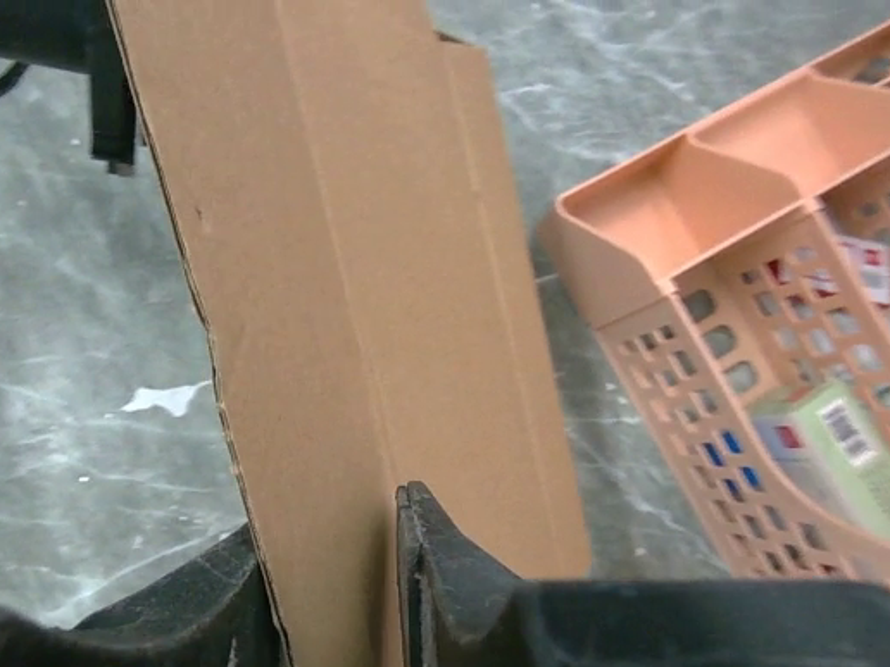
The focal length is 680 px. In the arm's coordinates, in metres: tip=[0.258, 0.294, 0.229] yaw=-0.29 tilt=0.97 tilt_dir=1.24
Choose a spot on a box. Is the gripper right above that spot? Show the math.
Box: at (821, 438)
Where the gripper would land: (369, 485)
Offset right in the picture ≈ 0.225 m
Offset up in the picture ≈ 0.018 m
Picture right, in the arm's axes = (cos(yaw), sin(yaw)) = (cos(-0.29), sin(-0.29)) = (0.958, -0.286)
Picture up, in the arm's axes = (-sin(yaw), cos(yaw)) = (0.286, 0.958)
Move = offset right × picture right + offset up × picture up = 0.225 × (0.958, -0.286) + 0.018 × (0.286, 0.958) = (0.221, -0.047) m
Goal = tip + move = (0.258, 0.294) + (0.221, -0.047) = (0.479, 0.247) m
Length of the move = √(0.221² + (-0.047)²) = 0.226 m
Lined up (within 0.02 m)? 0.226 ≥ 0.02, so no
